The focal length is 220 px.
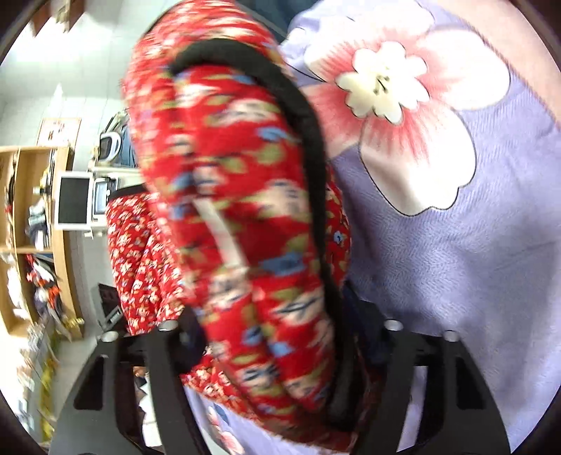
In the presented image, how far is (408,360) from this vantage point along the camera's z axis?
5.6 centimetres

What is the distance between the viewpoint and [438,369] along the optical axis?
0.166ft

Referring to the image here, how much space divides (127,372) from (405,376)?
10.3 centimetres

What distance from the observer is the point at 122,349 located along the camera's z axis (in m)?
0.060

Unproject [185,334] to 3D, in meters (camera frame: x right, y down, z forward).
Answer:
(-0.041, 0.046, 0.079)

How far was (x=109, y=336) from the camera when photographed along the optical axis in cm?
6.5

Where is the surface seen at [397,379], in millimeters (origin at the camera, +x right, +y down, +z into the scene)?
(38, 49, 50)

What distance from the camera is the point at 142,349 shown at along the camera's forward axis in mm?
66

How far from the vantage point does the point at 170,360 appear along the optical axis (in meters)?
0.064

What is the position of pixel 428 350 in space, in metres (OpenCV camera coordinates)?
(0.059, 0.048, 0.060)

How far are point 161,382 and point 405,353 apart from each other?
0.087 meters

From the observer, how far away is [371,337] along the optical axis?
0.244 feet

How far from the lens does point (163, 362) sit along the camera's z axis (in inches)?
2.41

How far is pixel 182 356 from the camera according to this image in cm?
7.2
